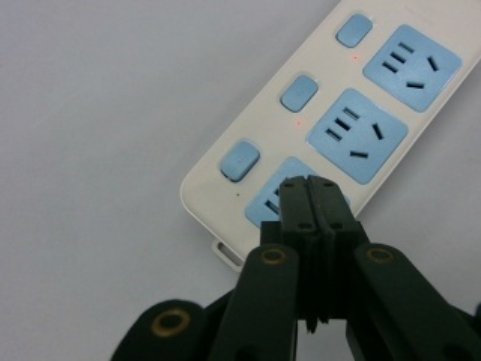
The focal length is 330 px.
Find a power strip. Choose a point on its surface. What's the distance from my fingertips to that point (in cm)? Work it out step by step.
Where the fingertips would meet: pixel (307, 202), depth ≈ 11.4 cm
Power strip: pixel (352, 106), depth ≈ 15.0 cm
Ahead = object depth - fingertip depth = 15.0 - 11.4 = 3.6 cm
Right of the fingertips ≈ 2.4 cm
Down from the fingertips ≈ -4.2 cm
Distance = sqrt(ahead^2 + right^2 + down^2) = sqrt(3.6^2 + 2.4^2 + (-4.2)^2) = 6.0 cm
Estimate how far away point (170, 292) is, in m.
0.168
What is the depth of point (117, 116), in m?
0.193
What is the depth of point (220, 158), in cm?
15.1
